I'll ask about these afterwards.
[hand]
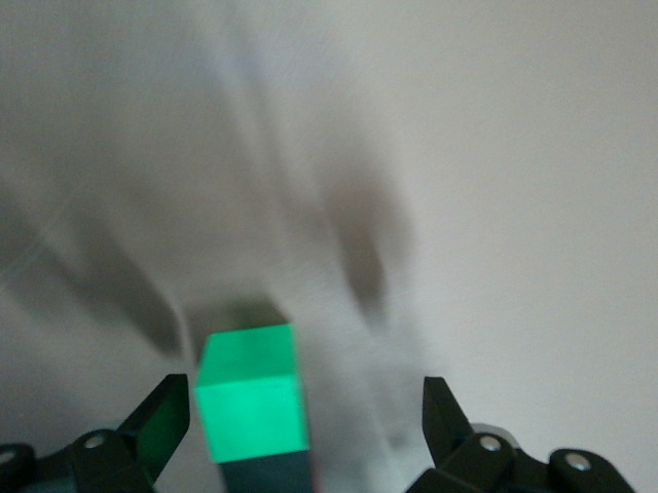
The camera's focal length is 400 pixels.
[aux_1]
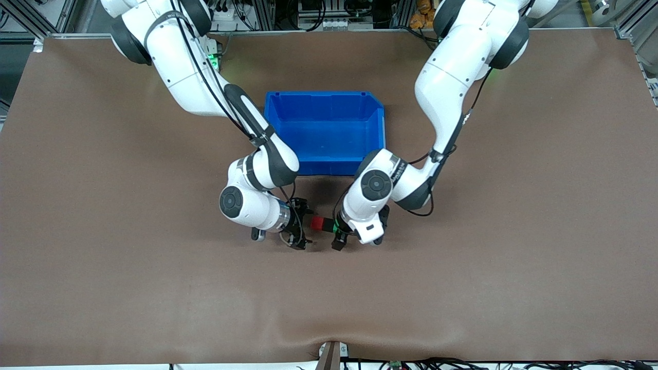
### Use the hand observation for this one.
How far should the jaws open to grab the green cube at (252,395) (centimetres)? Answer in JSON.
{"value_cm": 3.4}

